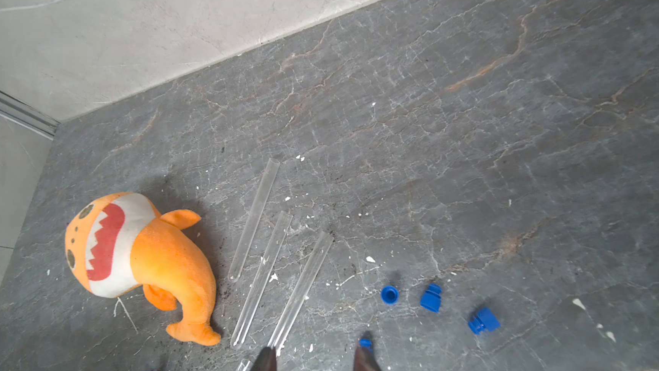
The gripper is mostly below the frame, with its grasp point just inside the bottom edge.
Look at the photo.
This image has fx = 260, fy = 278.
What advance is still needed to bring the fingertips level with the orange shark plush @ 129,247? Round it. Estimated 0.17 m.
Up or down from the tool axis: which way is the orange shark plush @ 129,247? It's down.
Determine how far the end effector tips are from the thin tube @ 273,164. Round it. About 0.27 m straight-line.
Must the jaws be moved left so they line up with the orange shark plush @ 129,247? yes
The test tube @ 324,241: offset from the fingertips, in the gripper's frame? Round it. Using the gripper's own axes, the move from the fingertips to the test tube @ 324,241 is 0.01 m to the right, 0.06 m down and 0.17 m forward.
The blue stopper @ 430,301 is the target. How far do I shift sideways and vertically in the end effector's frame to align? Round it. You'd move 0.10 m to the right and 0.07 m down.
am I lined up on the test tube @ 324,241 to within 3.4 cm no
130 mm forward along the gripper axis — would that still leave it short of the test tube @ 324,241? yes
